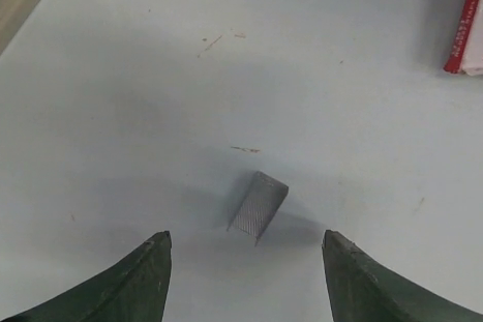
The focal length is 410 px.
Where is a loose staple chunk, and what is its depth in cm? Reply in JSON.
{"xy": [258, 204], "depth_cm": 15.5}
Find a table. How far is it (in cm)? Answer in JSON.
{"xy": [227, 0], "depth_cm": 12.8}
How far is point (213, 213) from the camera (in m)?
0.16
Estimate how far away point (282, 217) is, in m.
0.16
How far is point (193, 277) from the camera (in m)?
0.17
